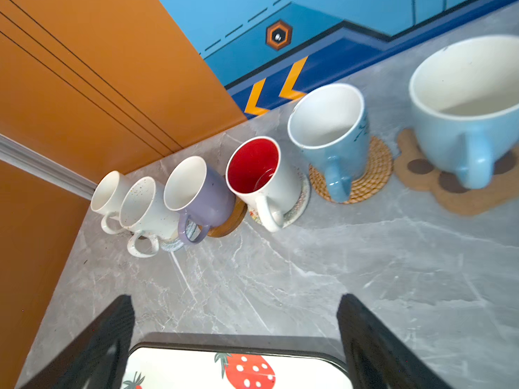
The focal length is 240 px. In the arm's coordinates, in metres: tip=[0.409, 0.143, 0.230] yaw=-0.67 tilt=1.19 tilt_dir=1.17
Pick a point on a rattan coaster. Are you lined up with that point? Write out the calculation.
Rattan coaster: pixel (374, 178)
Spot straight below the gripper: (354, 339)
Gap right in the image ≈ 0.072 m
Gap up in the image ≈ 0.158 m
Image right, in the arm's axes = (cos(yaw), sin(yaw)) = (cos(-0.67), sin(-0.67)) = (0.784, -0.621)
Image up, in the arm's axes = (-sin(yaw), cos(yaw)) = (0.621, 0.784)
Move = gap right · image right + gap up · image up = 0.072 · (0.784, -0.621) + 0.158 · (0.621, 0.784) = (0.155, 0.079) m
Target = tip + move = (0.409, 0.143) + (0.155, 0.079) = (0.564, 0.222) m
Distance to move = √(0.155² + 0.079²) = 0.174 m
Lined up (within 0.02 m)? 0.174 ≥ 0.02, so no
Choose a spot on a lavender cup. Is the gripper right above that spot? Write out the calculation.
Lavender cup: pixel (198, 196)
Spot straight below the gripper: (354, 339)
Gap right in the image ≈ -0.144 m
Gap up in the image ≈ 0.160 m
Image right, in the arm's axes = (cos(yaw), sin(yaw)) = (cos(-0.67), sin(-0.67)) = (0.784, -0.621)
Image up, in the arm's axes = (-sin(yaw), cos(yaw)) = (0.621, 0.784)
Move = gap right · image right + gap up · image up = -0.144 · (0.784, -0.621) + 0.160 · (0.621, 0.784) = (-0.014, 0.215) m
Target = tip + move = (0.409, 0.143) + (-0.014, 0.215) = (0.395, 0.358) m
Distance to move = √((-0.014)² + 0.215²) = 0.215 m
Lined up (within 0.02 m)? 0.215 ≥ 0.02, so no
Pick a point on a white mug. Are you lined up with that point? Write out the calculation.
White mug: pixel (102, 206)
Spot straight below the gripper: (354, 339)
Gap right in the image ≈ -0.361 m
Gap up in the image ≈ 0.200 m
Image right, in the arm's axes = (cos(yaw), sin(yaw)) = (cos(-0.67), sin(-0.67)) = (0.784, -0.621)
Image up, in the arm's axes = (-sin(yaw), cos(yaw)) = (0.621, 0.784)
Move = gap right · image right + gap up · image up = -0.361 · (0.784, -0.621) + 0.200 · (0.621, 0.784) = (-0.159, 0.381) m
Target = tip + move = (0.409, 0.143) + (-0.159, 0.381) = (0.250, 0.524) m
Distance to move = √((-0.159)² + 0.381²) = 0.413 m
Lined up (within 0.02 m)? 0.413 ≥ 0.02, so no
